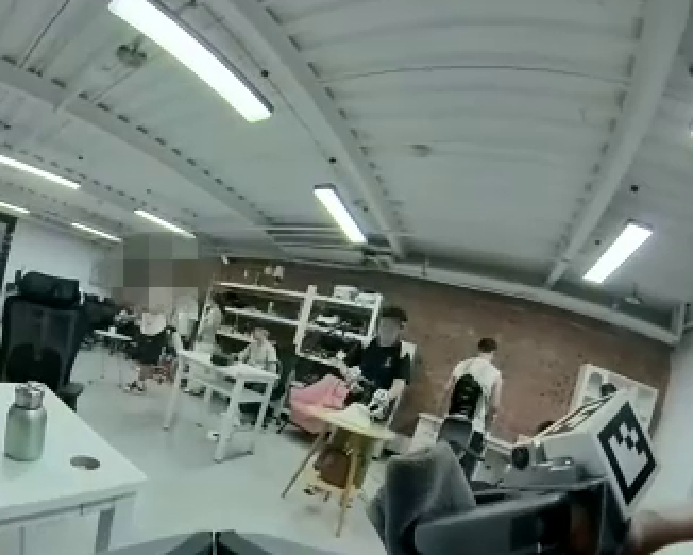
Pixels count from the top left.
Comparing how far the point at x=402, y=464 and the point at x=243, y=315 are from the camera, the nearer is the point at x=402, y=464.
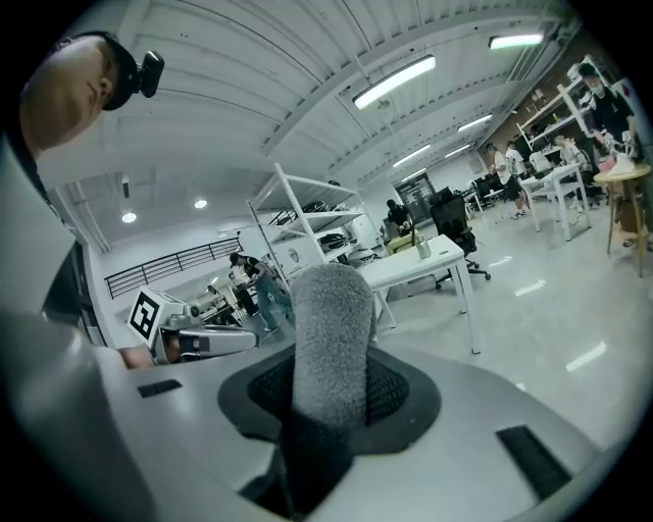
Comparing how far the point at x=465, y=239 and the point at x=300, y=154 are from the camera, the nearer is the point at x=465, y=239.
